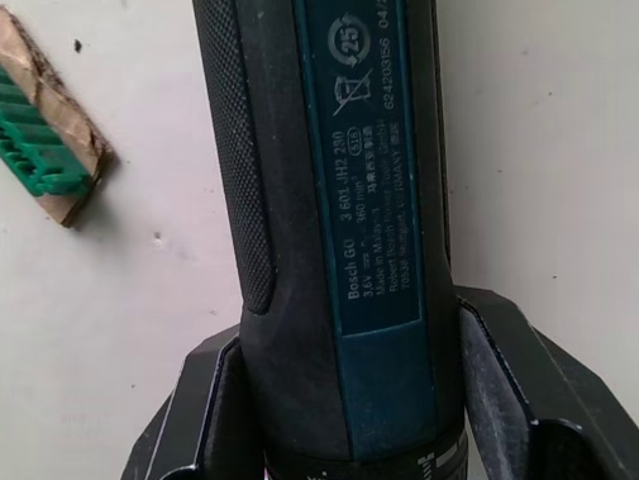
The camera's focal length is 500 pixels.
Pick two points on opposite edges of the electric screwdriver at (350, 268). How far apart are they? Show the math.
Physical size ≈ 3.2 cm
Endpoints: (240, 277), (448, 261)
Size in pixels = √((448 - 240)² + (277 - 261)²) = 209 px
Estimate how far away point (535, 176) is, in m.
0.097
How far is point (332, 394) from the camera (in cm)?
7.5
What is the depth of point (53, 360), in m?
0.133
